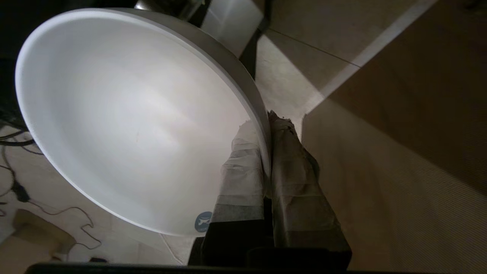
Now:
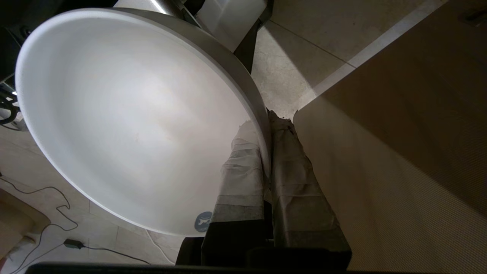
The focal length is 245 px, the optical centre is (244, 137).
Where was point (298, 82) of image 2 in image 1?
[303, 86]
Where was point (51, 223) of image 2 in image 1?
[76, 242]
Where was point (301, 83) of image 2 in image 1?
[307, 87]
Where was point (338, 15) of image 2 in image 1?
[337, 17]
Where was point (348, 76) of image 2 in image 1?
[353, 76]
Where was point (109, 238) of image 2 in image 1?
[132, 255]
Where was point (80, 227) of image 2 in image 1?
[104, 245]
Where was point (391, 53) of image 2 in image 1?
[393, 48]
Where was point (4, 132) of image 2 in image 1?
[30, 157]
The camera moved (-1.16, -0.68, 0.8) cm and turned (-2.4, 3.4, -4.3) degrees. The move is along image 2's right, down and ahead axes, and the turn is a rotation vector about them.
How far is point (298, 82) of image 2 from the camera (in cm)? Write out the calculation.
In image 1: (303, 86)
Lens distortion: small
Without the rotation = (303, 86) rotated by (2.4, -3.4, 4.3) degrees = (292, 80)
Shift in x = 292 − 298 = -6 px, too small to triangulate
Depth ≈ 67.0 cm
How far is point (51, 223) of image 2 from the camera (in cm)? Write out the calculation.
In image 1: (76, 242)
Lens distortion: small
Without the rotation = (76, 242) rotated by (2.4, -3.4, 4.3) degrees = (49, 221)
Shift in x = 49 − 51 = -2 px, too small to triangulate
Depth ≈ 132.5 cm
